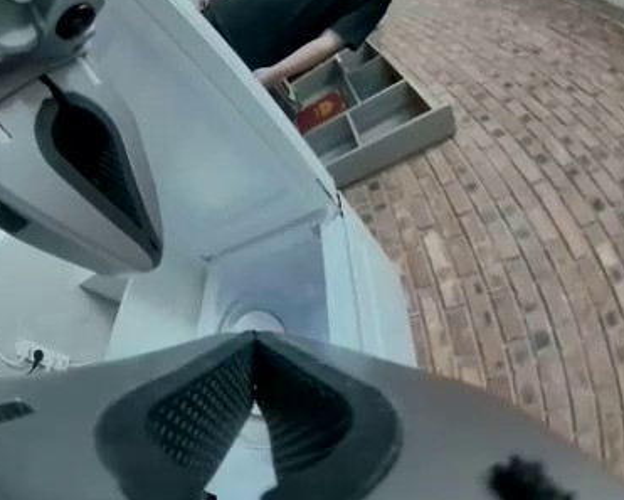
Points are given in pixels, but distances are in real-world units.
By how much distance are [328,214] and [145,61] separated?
24.6 cm

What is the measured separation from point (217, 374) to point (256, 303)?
1.146 ft

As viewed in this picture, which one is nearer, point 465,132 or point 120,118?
point 120,118

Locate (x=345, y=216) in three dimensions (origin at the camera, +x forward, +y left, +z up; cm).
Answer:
(29.5, -3.9, 3.8)

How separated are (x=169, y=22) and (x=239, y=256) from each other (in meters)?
0.307

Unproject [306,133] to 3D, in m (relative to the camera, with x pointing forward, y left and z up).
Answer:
(1.072, 0.010, 0.519)

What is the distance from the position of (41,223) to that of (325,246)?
0.825 ft

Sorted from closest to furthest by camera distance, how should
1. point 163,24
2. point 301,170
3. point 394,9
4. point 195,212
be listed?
point 163,24, point 301,170, point 195,212, point 394,9

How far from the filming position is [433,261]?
70.5 cm

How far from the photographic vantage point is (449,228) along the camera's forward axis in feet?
2.344

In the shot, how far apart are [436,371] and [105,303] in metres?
1.083

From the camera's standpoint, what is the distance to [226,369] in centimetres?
8.7

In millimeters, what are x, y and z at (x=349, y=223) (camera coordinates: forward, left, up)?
(294, -43, 30)

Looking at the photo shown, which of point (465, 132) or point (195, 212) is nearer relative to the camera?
point (195, 212)

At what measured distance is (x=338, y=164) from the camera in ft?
2.944

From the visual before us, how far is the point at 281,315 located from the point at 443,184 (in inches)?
25.54

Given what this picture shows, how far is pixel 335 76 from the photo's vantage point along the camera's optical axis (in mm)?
1255

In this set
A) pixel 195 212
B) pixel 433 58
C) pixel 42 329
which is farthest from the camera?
pixel 433 58

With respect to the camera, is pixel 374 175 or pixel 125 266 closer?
pixel 125 266

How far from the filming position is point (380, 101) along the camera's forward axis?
93.1 centimetres

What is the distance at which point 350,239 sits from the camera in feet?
0.916

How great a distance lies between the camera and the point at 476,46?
892 millimetres

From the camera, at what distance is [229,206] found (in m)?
0.294
